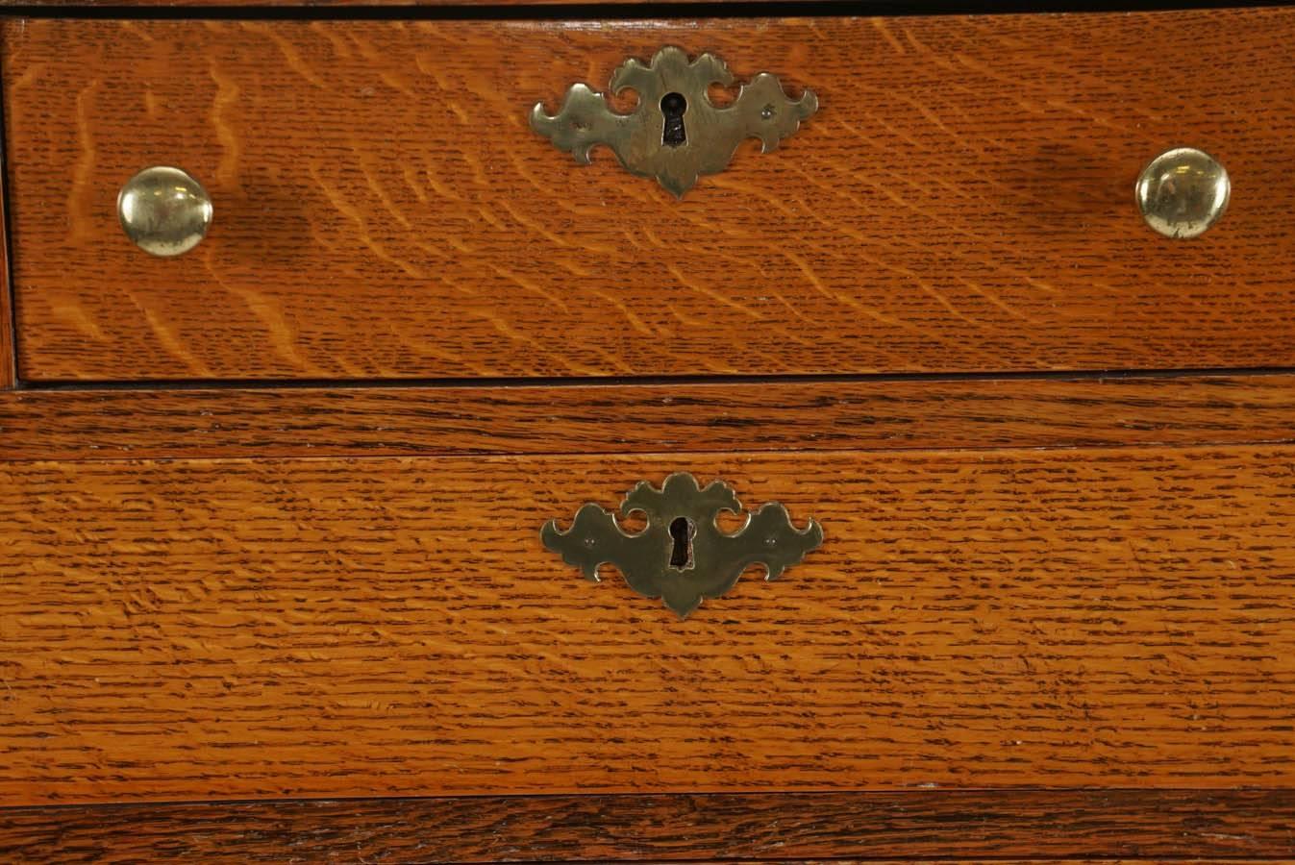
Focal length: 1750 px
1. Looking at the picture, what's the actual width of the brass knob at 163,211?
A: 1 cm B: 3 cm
B
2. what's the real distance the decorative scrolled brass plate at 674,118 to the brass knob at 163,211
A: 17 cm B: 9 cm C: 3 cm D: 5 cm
A
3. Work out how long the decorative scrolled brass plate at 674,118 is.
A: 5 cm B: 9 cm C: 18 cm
B
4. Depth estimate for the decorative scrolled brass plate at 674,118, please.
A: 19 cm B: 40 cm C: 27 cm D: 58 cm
D
